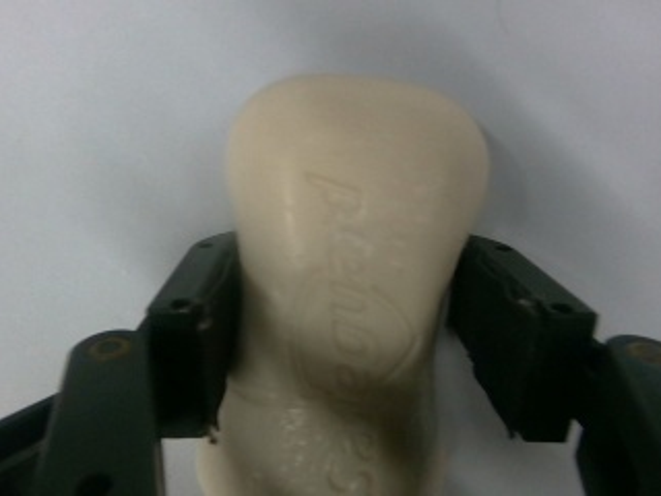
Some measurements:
camera to the spot at (32, 153) distance pls
=> 10.3 centimetres
How far away from the viewer does the soap at (352, 300) sit?
=> 7.0 centimetres
Give me the range from the camera to the spot at (544, 234).
=> 11.4 centimetres
Which one is more in the foreground, the spot at (554, 230) or the spot at (288, 370)?
=> the spot at (288, 370)
Find the distance between the spot at (393, 404) and the camera.
=> 7.4 centimetres
Compute the depth of the spot at (114, 325) in camera coordinates.
=> 10.8 centimetres
